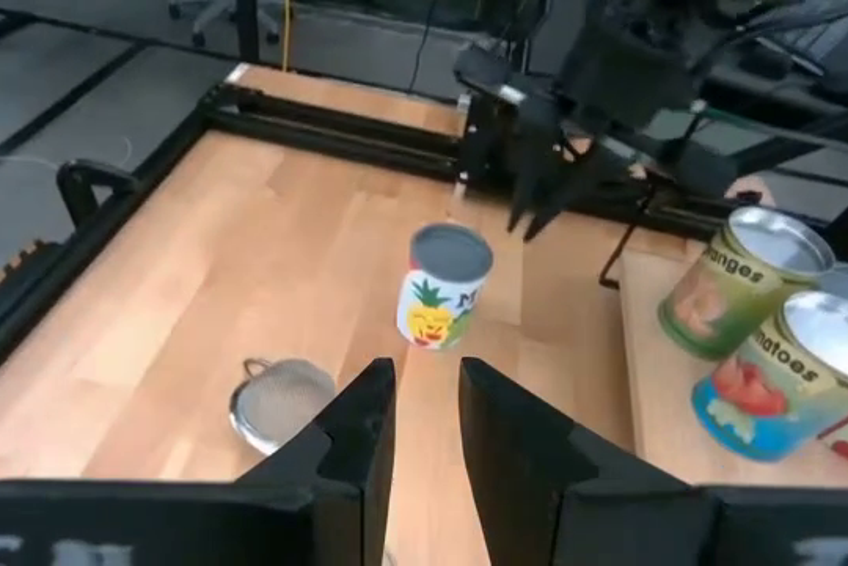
**Counting the steel-topped can at pixel [792, 382] and the pineapple can at pixel [451, 250], how many lie further right in the image than the pineapple can at pixel [451, 250]: none or one?**
one

**Ranking the objects by how close they appear to the image's bottom edge, closest first, does the pineapple can at pixel [451, 250] rank above the steel-topped can at pixel [792, 382]?**
no

**With the camera turned upside down around its lens axis, which side of the pineapple can at pixel [451, 250] would the steel-topped can at pixel [792, 382] be on, left or right?**
left

